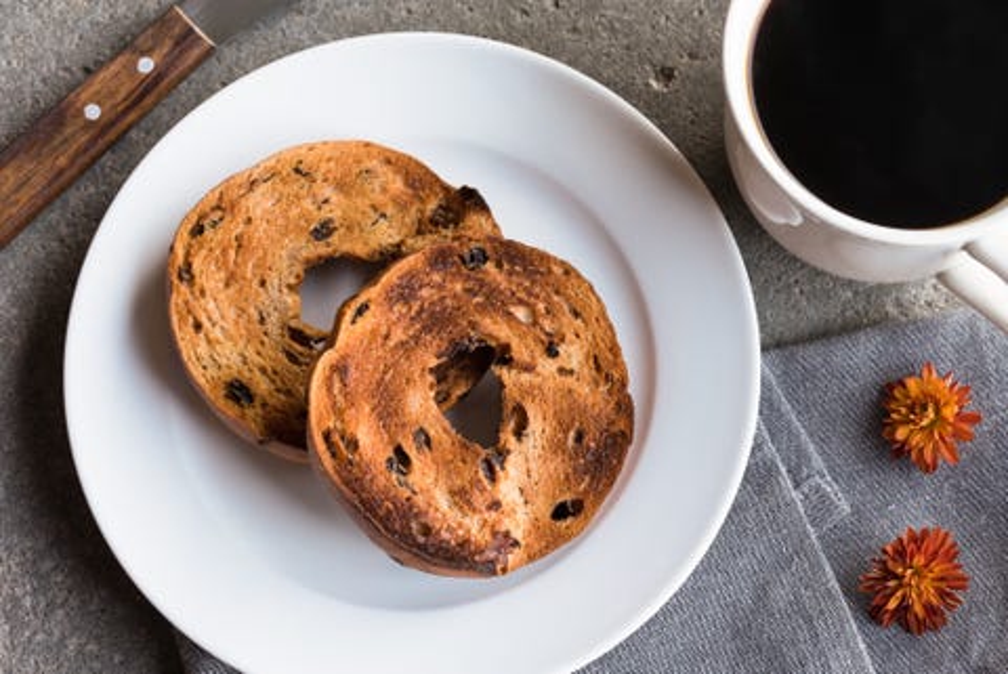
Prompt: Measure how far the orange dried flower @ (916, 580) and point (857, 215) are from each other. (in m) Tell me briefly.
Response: Roughly 0.125 m in a straight line.

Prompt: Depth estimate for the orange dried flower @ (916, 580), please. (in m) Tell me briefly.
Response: About 0.652 m from the camera.

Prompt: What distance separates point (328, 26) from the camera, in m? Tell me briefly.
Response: Estimated at 0.658 m.

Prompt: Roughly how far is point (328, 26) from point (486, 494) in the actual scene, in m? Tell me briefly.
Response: It comes to 0.158 m.

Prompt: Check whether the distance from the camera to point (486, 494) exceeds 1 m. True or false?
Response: False.

